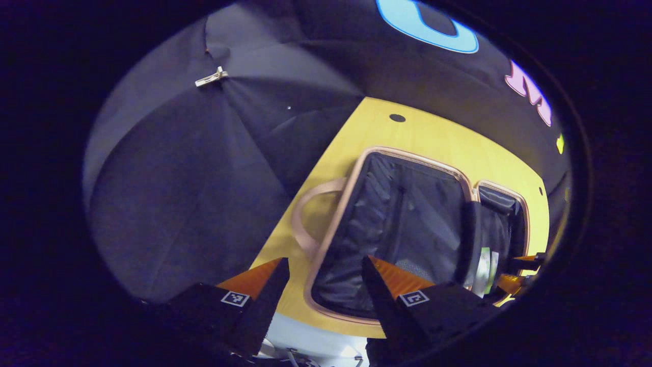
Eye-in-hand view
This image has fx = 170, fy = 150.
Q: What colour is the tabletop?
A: Yellow, like light wood
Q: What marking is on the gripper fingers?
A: Each finger has a small black-and-white square marker on it.
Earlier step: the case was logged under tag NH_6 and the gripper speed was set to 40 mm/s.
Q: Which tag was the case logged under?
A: The case was logged under tag NH_6.
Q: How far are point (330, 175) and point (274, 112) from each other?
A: 402 millimeters
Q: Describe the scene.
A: A fisheye view shows a bag-like case with dark panels and pinkish trim lying on a yellowish wooden table. Two dark gripper fingers with orange inner parts reach in from the bottom. Dark fabric hangs behind, with large colourful letters near the top.
